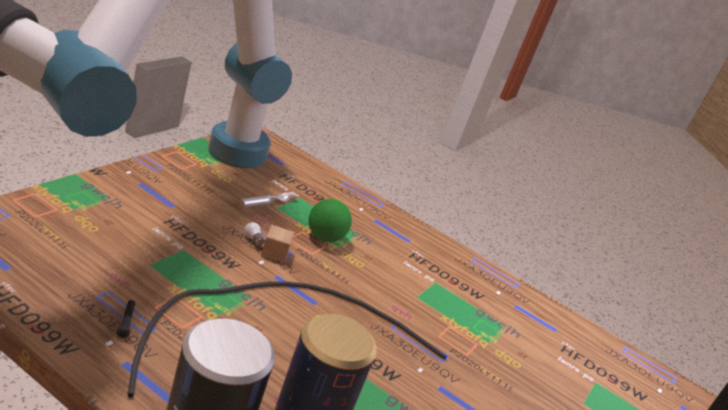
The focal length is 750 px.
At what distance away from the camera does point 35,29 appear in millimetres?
635

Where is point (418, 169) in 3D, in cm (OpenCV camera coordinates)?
(20.4, -13.3, 282.6)

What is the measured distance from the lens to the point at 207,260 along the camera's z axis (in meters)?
0.87

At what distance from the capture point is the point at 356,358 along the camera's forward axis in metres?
0.61

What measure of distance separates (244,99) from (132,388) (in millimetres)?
490

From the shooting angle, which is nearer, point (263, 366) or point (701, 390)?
point (263, 366)

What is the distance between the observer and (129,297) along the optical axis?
77.4cm

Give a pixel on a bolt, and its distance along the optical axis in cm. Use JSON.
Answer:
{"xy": [126, 320], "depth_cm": 72.9}

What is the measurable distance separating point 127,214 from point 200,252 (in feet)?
0.34

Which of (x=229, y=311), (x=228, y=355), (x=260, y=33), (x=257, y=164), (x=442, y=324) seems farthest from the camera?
(x=257, y=164)

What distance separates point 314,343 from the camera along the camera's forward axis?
0.61m

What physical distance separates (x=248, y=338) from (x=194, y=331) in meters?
0.04

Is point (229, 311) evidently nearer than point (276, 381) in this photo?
No

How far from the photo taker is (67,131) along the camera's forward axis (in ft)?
7.50

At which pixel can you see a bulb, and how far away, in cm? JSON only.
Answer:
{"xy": [254, 233], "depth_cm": 91.8}

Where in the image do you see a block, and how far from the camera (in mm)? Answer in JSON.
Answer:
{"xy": [277, 243], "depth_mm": 896}

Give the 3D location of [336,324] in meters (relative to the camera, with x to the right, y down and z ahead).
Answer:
(-0.023, 0.102, 0.641)

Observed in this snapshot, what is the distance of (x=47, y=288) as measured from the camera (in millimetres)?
748

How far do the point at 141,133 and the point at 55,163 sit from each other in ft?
1.09

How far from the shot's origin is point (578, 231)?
2792 millimetres
